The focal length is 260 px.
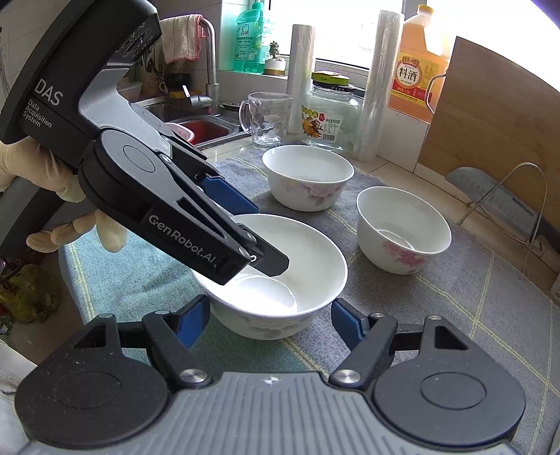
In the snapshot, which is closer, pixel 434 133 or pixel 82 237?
pixel 82 237

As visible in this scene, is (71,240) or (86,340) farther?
(71,240)

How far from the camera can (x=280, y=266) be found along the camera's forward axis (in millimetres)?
160

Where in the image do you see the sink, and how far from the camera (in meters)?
(207,129), 0.610 meters

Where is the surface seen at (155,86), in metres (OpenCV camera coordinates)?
(-0.480, -0.639, 0.869)

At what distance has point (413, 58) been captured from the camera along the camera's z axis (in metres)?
0.34

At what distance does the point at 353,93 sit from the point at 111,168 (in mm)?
472

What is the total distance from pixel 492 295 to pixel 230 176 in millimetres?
395

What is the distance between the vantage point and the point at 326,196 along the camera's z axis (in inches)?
11.14

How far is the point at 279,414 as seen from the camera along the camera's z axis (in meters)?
0.04

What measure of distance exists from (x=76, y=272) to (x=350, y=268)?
0.29 metres

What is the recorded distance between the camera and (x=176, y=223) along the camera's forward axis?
9.3 cm

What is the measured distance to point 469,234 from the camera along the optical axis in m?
0.31

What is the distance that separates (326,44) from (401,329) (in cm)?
77.5

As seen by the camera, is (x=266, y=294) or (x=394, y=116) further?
(x=394, y=116)

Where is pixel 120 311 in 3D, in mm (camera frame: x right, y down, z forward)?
(-128, 61, 191)

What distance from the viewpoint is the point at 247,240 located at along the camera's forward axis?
0.430ft

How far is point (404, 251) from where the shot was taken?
0.20 metres
